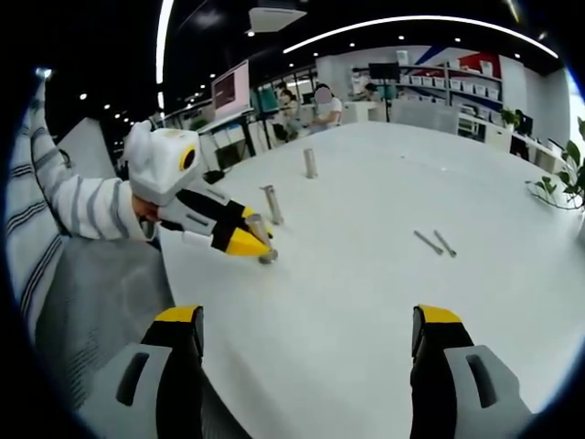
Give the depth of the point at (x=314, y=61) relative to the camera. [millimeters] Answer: roughly 4212 millimeters
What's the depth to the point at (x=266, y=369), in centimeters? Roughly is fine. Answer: roughly 13 centimeters
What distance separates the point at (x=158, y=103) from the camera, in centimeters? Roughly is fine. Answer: roughly 323 centimeters
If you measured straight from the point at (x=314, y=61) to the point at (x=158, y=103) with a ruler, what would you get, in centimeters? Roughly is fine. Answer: roughly 450 centimeters
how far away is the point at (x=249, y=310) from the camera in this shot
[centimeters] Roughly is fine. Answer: roughly 19 centimeters
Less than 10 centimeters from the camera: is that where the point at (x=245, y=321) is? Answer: no
